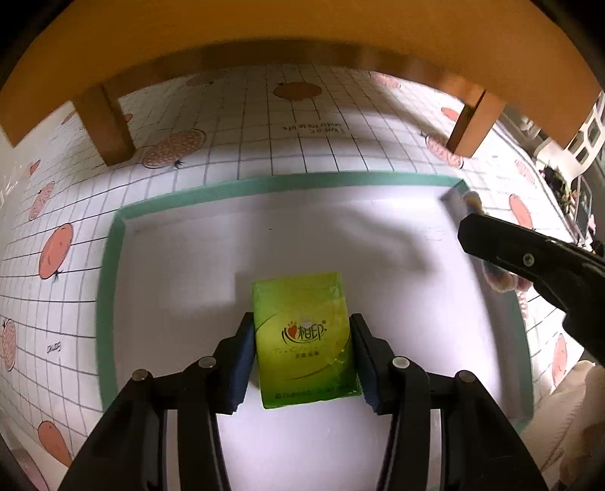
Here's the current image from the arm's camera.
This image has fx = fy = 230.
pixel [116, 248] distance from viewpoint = 12 cm
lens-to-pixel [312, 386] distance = 9 cm
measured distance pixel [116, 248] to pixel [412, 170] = 27 cm
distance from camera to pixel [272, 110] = 23 cm
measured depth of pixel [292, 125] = 22 cm
